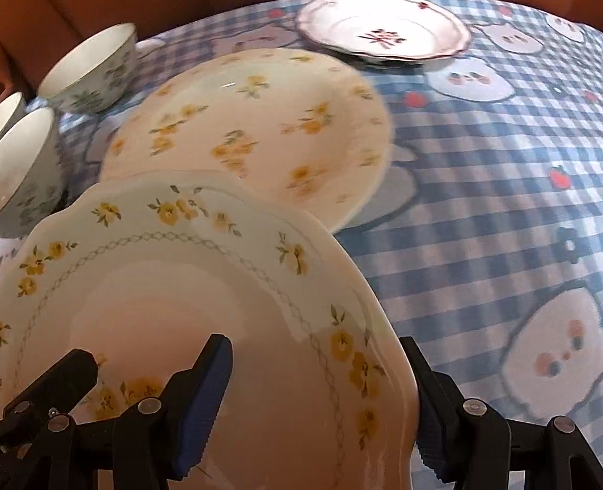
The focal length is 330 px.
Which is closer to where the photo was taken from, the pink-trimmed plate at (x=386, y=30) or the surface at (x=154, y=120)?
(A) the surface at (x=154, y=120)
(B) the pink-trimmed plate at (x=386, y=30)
A

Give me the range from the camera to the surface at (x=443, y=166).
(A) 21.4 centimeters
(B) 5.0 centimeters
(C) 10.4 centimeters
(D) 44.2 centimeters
A

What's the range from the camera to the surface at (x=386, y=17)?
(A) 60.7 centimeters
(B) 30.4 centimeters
B

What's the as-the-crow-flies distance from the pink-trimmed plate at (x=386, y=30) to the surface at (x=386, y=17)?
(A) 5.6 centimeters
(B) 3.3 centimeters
B

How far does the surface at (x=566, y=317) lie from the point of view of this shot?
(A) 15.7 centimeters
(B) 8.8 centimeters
A

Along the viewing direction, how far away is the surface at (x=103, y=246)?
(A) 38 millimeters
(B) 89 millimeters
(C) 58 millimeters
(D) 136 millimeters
D

